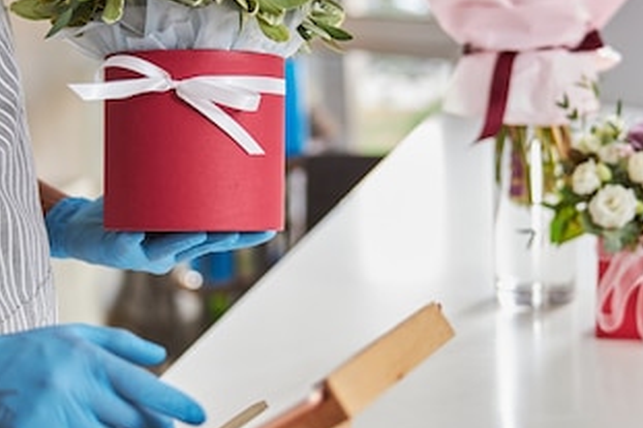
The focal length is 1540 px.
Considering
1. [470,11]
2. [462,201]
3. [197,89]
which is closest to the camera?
[197,89]

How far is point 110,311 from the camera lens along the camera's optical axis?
210 inches

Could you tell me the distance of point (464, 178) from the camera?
10.2ft

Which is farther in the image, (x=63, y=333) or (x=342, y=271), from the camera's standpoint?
(x=342, y=271)

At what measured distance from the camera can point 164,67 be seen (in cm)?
148

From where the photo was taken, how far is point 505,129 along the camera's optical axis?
7.10ft

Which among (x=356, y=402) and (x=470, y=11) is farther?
(x=470, y=11)

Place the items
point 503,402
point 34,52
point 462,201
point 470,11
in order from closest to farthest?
point 503,402 < point 470,11 < point 462,201 < point 34,52

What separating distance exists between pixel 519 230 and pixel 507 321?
5.0 inches

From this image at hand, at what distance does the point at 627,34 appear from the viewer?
3.61 meters

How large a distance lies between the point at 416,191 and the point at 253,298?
0.81 metres

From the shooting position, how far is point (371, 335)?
2.06 metres

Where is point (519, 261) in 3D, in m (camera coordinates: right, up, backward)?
(0.28, -0.07, -2.19)

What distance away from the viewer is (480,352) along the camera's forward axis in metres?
1.97

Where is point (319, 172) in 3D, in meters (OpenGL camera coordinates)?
(-0.01, 0.12, -4.41)

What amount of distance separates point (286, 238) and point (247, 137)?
409cm

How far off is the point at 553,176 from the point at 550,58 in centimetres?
17

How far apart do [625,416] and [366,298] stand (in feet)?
2.01

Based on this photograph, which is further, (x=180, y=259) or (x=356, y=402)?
(x=180, y=259)

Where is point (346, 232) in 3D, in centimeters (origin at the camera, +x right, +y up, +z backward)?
(4, -3, -267)

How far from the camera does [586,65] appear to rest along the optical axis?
7.00 ft

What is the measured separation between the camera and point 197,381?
187 cm

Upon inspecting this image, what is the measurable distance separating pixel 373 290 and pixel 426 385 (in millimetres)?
477
